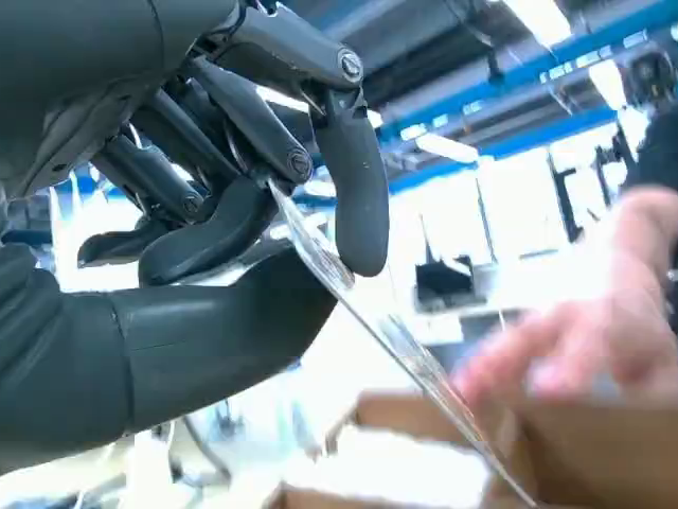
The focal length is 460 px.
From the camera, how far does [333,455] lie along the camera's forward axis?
0.673 ft

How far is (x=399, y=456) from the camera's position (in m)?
0.197

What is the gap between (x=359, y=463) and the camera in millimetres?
196

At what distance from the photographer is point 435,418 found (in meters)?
0.202

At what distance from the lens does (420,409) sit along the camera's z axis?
8.17 inches

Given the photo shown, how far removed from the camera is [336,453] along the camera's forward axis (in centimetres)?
20.6

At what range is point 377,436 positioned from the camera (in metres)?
0.218

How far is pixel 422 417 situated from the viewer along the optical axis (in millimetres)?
206
